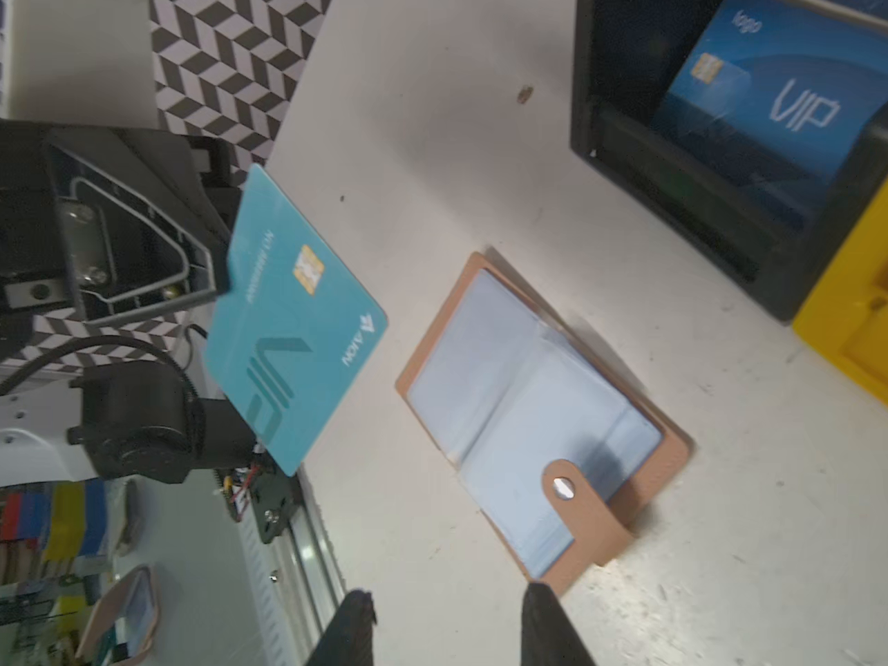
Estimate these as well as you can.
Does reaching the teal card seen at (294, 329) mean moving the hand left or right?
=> left
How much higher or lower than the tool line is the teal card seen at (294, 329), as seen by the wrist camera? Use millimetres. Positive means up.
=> 29
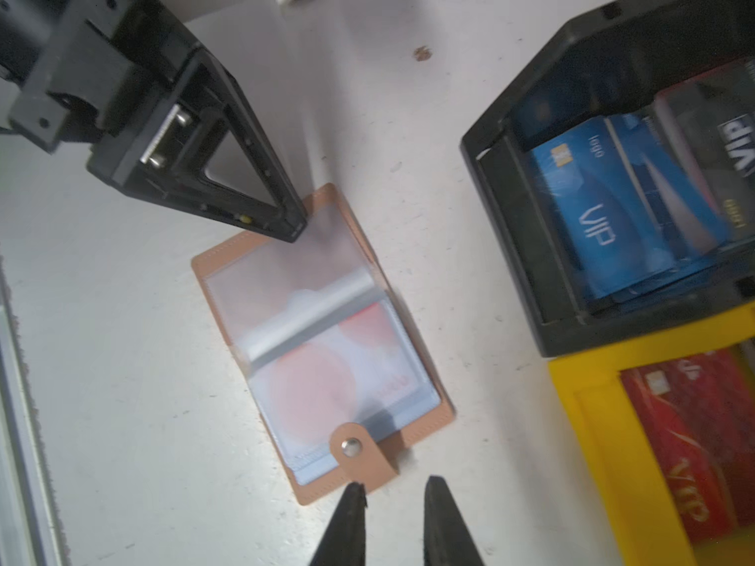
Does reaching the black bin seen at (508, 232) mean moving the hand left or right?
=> right
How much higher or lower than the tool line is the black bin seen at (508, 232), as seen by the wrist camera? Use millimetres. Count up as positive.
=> 45
